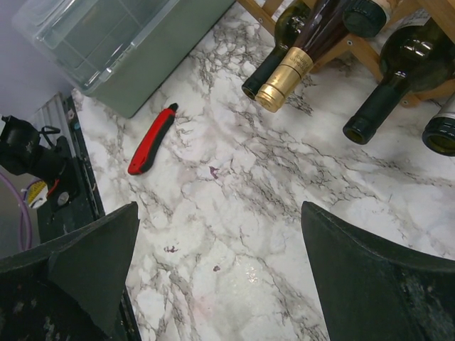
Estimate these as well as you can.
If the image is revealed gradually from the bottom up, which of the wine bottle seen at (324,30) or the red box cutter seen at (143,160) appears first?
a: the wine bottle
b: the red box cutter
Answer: b
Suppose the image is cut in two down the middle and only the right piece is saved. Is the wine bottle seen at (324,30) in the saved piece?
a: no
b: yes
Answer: b
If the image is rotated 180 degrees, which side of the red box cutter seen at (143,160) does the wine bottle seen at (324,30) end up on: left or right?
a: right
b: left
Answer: b
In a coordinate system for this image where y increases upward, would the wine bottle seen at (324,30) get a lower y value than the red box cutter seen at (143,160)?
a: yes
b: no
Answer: b
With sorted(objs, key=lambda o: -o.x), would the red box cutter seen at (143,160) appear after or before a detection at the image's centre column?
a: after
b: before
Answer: a
